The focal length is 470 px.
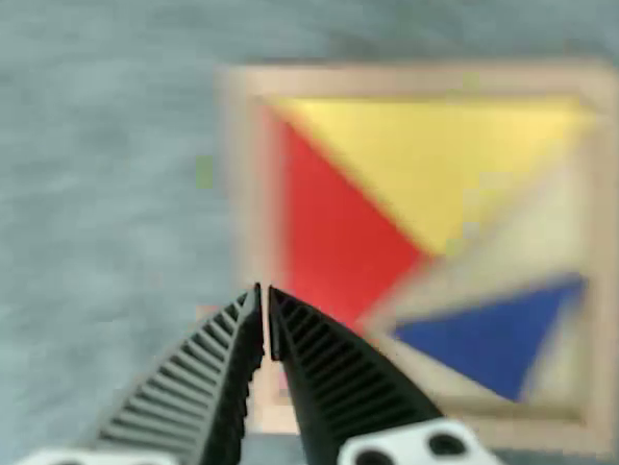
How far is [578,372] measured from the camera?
16.0 centimetres

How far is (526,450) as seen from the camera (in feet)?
0.546

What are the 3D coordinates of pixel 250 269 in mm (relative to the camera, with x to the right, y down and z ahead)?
(-21, 13, 167)

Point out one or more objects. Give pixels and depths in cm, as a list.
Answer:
- red triangle (332,249): 15.5 cm
- navy triangle (491,334): 16.2 cm
- yellow triangle (428,156): 15.1 cm
- wooden tray (417,78): 15.0 cm

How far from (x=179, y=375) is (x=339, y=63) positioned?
0.114 metres

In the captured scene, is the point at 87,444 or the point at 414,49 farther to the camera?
the point at 414,49

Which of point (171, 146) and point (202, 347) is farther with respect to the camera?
point (171, 146)

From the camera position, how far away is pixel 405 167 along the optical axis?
15.2 cm

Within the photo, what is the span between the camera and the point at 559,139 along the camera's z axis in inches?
6.06

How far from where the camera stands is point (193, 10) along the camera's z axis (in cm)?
16.1

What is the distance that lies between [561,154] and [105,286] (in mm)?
164

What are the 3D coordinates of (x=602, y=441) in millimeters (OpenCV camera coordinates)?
(98, 70, 156)

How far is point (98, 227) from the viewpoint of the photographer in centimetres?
16.8

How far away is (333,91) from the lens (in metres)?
0.152

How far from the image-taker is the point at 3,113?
0.166m

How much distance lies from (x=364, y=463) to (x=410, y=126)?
10.7cm

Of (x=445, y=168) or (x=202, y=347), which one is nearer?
(x=202, y=347)
